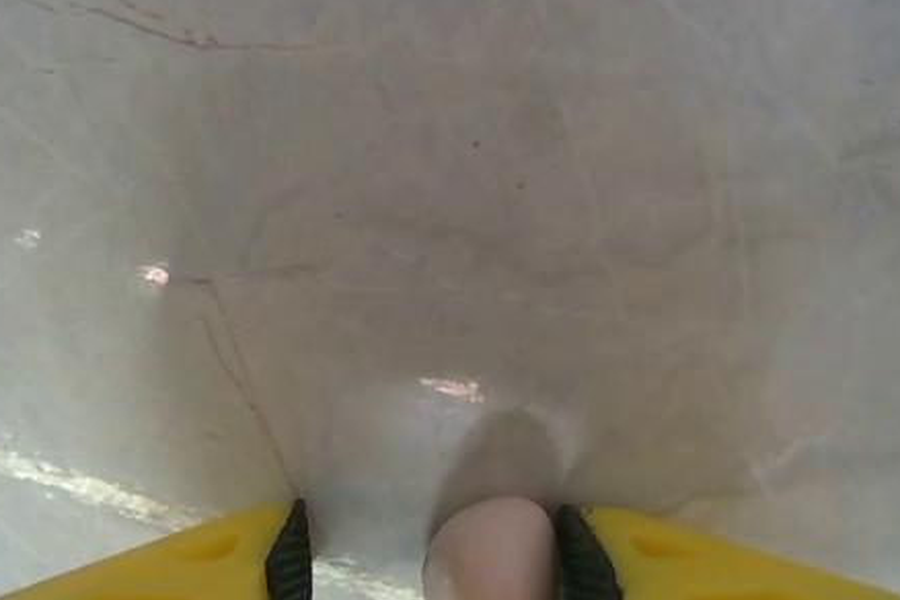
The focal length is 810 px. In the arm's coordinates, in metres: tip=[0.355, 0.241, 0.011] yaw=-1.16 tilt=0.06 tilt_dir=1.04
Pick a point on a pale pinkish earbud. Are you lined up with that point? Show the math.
Pale pinkish earbud: at (494, 588)
Going straight down, the gripper lands at: (434, 545)
Offset right in the image ≈ 0.007 m
Offset up in the image ≈ 0.003 m
Image right, in the arm's axes = (cos(yaw), sin(yaw)) = (cos(-1.16), sin(-1.16)) = (0.399, -0.917)
Image up, in the arm's axes = (-sin(yaw), cos(yaw)) = (0.917, 0.399)
Move = offset right × image right + offset up × image up = 0.007 × (0.399, -0.917) + 0.003 × (0.917, 0.399) = (0.006, -0.005) m
New position = tip + move = (0.355, 0.241) + (0.006, -0.005) = (0.361, 0.236) m
Length of the move = √(0.006² + (-0.005)²) = 0.008 m
Lined up (within 0.02 m)? 0.008 < 0.02, so yes
